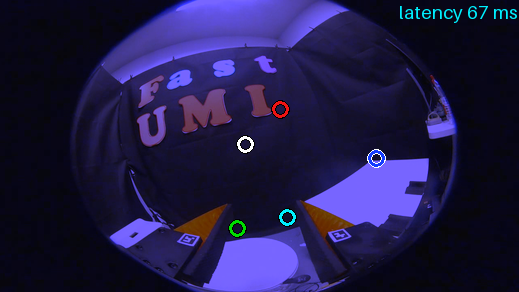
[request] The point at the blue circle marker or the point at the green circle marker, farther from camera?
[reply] the point at the green circle marker
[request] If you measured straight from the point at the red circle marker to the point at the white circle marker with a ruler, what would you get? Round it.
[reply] 45 centimeters
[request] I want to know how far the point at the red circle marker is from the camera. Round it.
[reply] 107 centimeters
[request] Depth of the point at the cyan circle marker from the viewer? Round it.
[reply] 105 centimeters
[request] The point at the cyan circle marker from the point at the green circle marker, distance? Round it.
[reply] 48 centimeters
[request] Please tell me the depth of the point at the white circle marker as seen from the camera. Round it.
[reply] 99 centimeters
